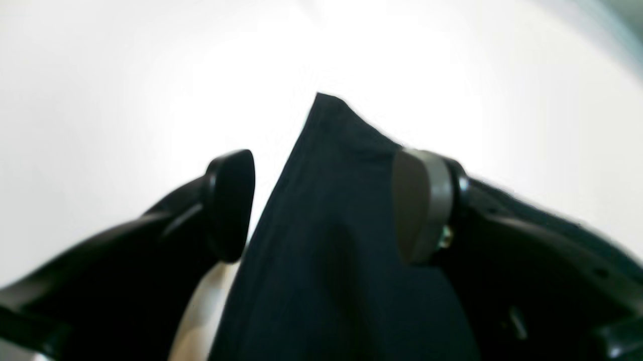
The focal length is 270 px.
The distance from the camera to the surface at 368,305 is 0.184 meters.
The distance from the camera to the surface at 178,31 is 0.186 meters.
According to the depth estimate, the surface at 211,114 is 0.183 meters from the camera.
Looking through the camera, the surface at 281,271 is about 0.182 meters away.
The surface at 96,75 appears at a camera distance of 0.167 meters.
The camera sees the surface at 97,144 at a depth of 0.161 meters.
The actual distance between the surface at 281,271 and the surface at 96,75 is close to 0.169 meters.
